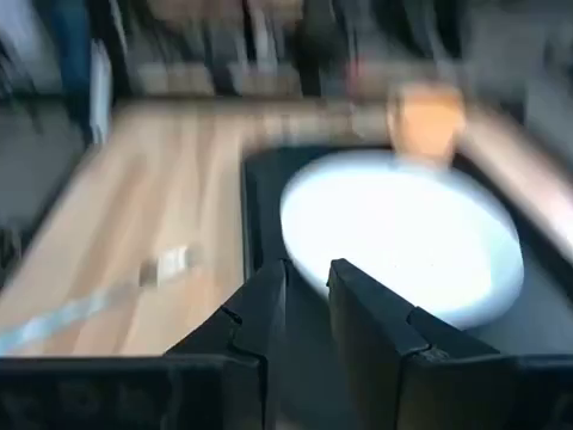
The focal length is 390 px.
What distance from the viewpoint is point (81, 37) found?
2.153 feet

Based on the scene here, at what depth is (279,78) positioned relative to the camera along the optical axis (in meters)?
0.76

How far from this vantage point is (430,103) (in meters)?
0.54

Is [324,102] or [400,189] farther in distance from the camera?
[324,102]

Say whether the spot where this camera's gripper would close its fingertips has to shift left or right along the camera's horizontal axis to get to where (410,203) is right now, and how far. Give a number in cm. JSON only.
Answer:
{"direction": "right", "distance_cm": 15.0}

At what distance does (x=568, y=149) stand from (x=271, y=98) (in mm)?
507

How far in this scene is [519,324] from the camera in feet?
1.20

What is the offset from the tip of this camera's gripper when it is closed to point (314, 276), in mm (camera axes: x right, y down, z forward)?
(20, 44, 286)

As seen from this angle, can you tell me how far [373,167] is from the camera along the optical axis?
0.56 m

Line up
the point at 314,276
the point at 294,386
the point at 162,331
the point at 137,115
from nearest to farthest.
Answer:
1. the point at 294,386
2. the point at 162,331
3. the point at 314,276
4. the point at 137,115

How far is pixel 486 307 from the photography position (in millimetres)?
376

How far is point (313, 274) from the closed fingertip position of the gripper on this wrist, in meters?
0.29

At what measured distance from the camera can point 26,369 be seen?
3.4 cm

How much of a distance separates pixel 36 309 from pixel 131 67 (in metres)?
0.57

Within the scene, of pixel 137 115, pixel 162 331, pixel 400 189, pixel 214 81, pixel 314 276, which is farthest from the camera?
pixel 214 81

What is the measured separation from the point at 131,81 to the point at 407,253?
63.9cm

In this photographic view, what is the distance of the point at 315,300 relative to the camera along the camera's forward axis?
38.2cm

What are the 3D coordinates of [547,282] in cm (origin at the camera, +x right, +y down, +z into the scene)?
(27.2, 7.0, 40.7)

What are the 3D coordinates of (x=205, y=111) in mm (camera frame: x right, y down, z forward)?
(-149, -190, 711)

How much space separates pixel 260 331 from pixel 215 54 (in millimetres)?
742

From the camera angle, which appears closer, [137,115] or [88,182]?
[88,182]

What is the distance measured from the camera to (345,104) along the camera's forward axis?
0.74 metres

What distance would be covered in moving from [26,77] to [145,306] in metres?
0.61

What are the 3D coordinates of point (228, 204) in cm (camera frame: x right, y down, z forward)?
(-7.4, -1.3, 49.7)

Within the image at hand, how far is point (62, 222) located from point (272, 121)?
0.38 m

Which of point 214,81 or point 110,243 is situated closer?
point 110,243

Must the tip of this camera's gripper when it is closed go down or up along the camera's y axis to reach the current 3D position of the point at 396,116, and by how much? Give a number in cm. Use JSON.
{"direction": "up", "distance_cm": 16.1}
